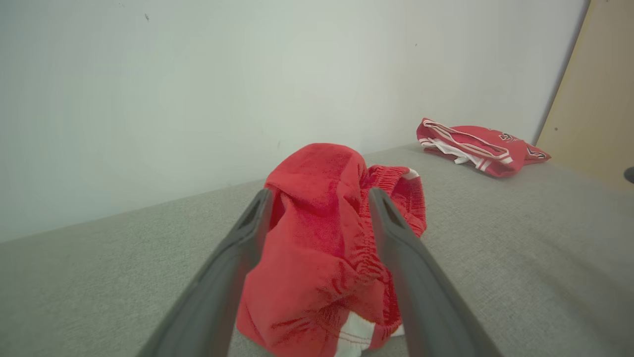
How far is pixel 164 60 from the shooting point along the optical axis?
1.297 feet

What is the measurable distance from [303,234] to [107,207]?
1.615 ft

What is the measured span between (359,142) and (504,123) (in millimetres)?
705

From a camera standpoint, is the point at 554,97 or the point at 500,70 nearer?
the point at 500,70

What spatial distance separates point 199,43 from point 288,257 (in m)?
0.445

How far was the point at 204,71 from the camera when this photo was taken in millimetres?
429

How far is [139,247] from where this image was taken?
0.820 feet

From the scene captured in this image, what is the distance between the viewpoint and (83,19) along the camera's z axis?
1.081ft

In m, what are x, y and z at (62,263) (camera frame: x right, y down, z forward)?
(-0.268, 0.077, 0.232)

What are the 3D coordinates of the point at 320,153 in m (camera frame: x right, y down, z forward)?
(0.002, -0.028, 0.188)

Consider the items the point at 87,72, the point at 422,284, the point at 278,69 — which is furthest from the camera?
the point at 278,69

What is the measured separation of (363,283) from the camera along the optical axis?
13.2cm

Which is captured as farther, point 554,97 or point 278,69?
point 554,97

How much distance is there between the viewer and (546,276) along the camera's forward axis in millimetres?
213

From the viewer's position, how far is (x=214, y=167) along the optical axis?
507 mm

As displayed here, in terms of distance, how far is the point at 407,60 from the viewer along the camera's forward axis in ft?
2.002

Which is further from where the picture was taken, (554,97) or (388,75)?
(554,97)

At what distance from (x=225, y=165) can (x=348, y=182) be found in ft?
1.398

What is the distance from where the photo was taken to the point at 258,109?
1.636ft

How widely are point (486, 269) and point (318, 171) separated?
18.6 centimetres

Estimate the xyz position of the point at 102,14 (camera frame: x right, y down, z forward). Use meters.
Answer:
(-0.331, -0.270, 0.337)

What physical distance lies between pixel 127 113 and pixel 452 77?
82.7cm

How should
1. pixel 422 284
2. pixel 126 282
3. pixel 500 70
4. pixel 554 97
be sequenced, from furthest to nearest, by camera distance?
pixel 554 97, pixel 500 70, pixel 126 282, pixel 422 284
